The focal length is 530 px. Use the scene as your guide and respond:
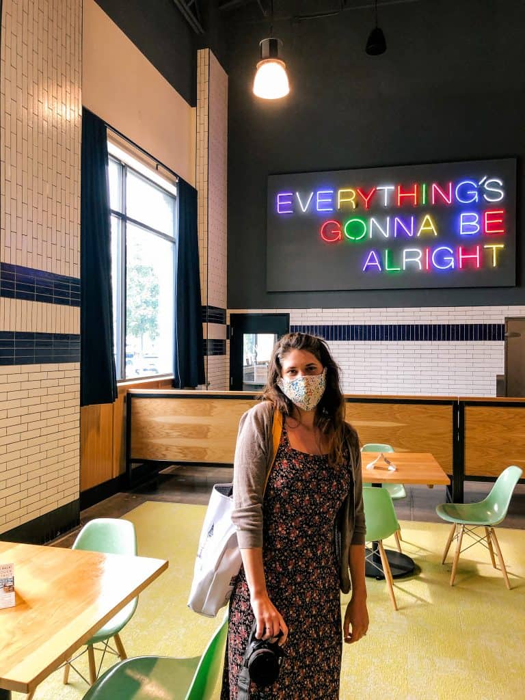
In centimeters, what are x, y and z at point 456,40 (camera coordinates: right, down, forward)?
(279, -446, 762)

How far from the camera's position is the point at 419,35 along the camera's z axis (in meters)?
7.72

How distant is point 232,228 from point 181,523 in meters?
5.15

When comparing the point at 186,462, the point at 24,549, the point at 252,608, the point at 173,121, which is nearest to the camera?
the point at 252,608

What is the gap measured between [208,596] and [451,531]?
2.68 m

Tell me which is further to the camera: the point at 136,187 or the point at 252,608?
the point at 136,187

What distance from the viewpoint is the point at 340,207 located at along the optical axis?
790 cm

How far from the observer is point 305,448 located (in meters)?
1.61

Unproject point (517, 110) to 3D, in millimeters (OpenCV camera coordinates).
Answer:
(3583, -3362, 7418)

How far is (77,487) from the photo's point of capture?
470 cm

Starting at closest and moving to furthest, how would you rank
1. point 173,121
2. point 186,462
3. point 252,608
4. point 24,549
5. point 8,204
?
point 252,608, point 24,549, point 8,204, point 186,462, point 173,121

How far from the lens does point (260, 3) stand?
797 centimetres

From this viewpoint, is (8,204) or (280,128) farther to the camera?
(280,128)

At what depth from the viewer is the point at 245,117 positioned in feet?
27.5

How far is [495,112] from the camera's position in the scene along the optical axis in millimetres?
7480

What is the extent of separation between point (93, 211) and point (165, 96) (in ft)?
8.97

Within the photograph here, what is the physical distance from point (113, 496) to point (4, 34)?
14.0ft

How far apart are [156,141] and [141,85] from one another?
0.65 m

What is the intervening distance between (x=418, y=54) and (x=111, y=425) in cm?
677

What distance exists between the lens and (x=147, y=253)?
6789mm

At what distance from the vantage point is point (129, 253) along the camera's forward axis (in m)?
6.27

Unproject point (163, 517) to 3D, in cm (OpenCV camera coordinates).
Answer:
(-92, 155, 491)

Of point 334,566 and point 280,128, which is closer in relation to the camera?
point 334,566
